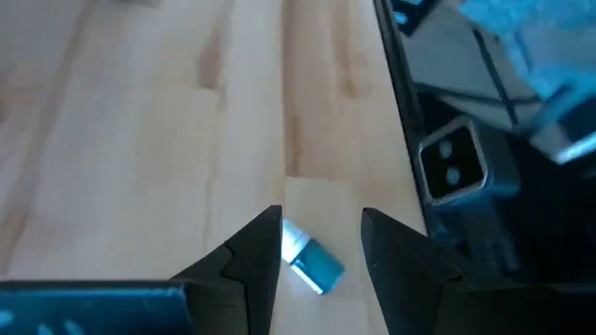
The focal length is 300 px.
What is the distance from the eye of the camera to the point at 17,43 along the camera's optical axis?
16.8 centimetres

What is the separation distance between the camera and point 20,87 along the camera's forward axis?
0.519 ft

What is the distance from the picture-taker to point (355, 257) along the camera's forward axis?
0.17 m

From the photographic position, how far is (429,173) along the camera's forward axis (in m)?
0.20

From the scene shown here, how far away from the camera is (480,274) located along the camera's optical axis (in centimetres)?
6.2

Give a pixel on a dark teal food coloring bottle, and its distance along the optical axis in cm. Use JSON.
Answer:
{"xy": [313, 263], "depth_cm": 14.9}

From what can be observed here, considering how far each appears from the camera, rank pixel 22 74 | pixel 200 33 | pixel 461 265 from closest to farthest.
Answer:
pixel 461 265
pixel 22 74
pixel 200 33

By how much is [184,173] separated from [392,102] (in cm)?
16.3

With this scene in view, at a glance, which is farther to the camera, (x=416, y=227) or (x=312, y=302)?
(x=416, y=227)

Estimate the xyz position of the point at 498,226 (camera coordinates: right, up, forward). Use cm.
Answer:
(11.8, -3.3, 17.7)

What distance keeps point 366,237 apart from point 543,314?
62 millimetres

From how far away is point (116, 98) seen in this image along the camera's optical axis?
17.1 centimetres

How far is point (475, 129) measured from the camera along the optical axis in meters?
0.17

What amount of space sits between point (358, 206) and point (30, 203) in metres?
0.17

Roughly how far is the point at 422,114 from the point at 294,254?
0.524ft

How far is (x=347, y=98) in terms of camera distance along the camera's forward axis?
0.23 meters

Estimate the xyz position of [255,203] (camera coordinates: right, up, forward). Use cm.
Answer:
(-2.5, -1.9, 16.9)

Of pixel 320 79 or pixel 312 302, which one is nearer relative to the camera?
pixel 312 302
